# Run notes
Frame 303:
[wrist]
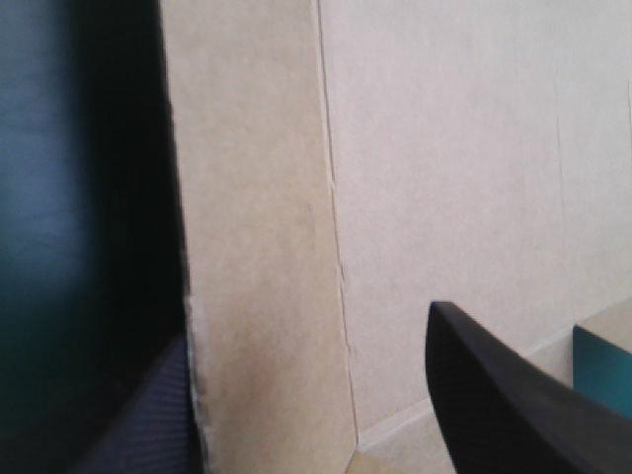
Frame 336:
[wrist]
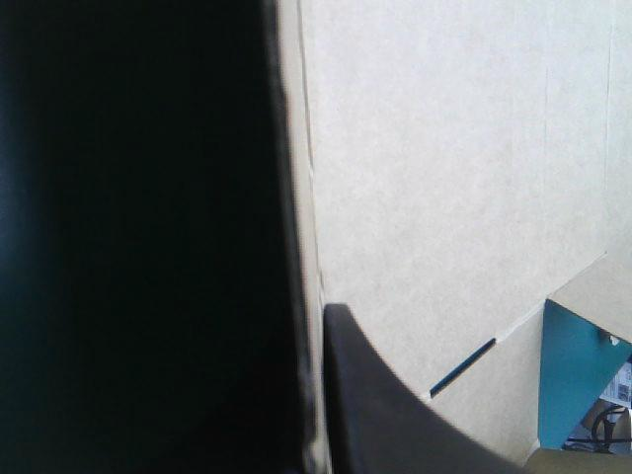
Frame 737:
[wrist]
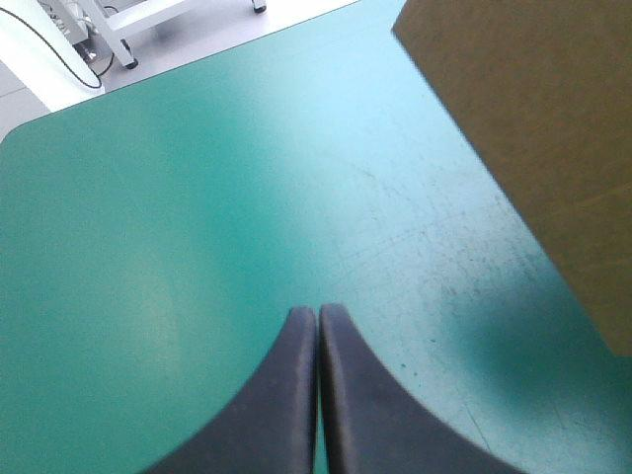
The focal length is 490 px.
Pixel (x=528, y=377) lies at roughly 14 inches from the camera.
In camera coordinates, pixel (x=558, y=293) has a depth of 15 inches.
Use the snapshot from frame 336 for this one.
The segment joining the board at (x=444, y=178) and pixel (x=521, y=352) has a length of 5 inches.
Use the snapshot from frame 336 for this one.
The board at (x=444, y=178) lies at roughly 8 inches from the camera.
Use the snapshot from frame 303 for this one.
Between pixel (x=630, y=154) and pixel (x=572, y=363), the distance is 6 inches.
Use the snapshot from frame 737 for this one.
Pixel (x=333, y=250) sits 17 inches from the camera.
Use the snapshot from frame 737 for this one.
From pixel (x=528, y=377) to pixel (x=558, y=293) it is 3 inches.
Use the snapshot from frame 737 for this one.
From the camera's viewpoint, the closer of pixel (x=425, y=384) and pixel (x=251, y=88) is pixel (x=425, y=384).
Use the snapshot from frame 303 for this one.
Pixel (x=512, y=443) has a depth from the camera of 3 inches.
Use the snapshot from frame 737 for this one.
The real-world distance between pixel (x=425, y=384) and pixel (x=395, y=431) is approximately 13 inches.
